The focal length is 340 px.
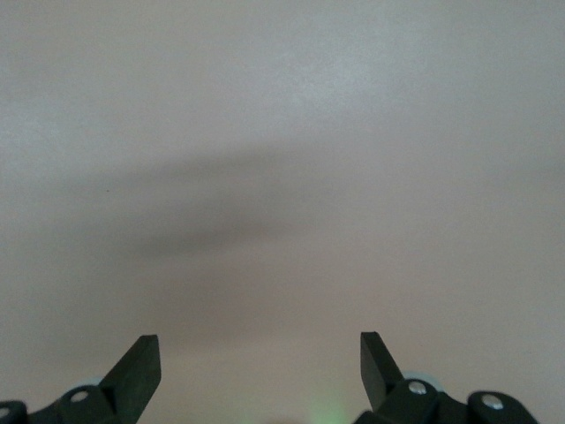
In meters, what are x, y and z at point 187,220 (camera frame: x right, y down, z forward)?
(-0.156, 0.011, 0.550)

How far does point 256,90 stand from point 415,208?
1.005 ft

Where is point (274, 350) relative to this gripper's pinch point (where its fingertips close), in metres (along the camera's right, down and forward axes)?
(-0.009, 0.189, 0.456)

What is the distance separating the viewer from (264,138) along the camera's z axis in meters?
0.513

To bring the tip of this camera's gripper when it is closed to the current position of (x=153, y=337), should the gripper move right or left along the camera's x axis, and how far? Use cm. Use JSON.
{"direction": "left", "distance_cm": 4.7}

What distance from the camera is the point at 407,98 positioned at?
1.633 feet

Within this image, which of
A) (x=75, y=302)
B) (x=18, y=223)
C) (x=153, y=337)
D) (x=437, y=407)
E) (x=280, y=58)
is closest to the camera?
(x=437, y=407)

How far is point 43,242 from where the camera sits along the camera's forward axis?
1.834 feet

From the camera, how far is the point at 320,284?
1.915 ft

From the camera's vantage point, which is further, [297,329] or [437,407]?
[297,329]

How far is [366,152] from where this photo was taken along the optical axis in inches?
20.49

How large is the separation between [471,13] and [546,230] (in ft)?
1.180

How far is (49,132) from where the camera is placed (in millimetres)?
508

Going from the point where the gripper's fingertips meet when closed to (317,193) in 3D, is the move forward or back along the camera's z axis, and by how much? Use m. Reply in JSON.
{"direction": "forward", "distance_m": 0.375}

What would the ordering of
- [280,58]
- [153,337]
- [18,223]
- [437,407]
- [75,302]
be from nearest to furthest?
1. [437,407]
2. [153,337]
3. [280,58]
4. [18,223]
5. [75,302]

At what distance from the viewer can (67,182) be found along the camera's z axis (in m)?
0.531

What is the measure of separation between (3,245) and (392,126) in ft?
2.148

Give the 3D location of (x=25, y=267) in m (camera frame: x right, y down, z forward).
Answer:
(-0.439, 0.091, 0.571)

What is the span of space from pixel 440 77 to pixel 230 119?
1.020 ft

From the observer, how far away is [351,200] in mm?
542

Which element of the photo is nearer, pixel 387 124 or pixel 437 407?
pixel 437 407

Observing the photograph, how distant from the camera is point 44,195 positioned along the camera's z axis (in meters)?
0.536

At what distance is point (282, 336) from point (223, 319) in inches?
4.27

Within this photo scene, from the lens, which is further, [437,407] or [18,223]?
[18,223]

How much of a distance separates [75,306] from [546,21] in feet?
2.792

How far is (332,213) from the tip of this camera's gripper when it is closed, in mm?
398

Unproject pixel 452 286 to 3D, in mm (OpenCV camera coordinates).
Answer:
(289, 126, 586)
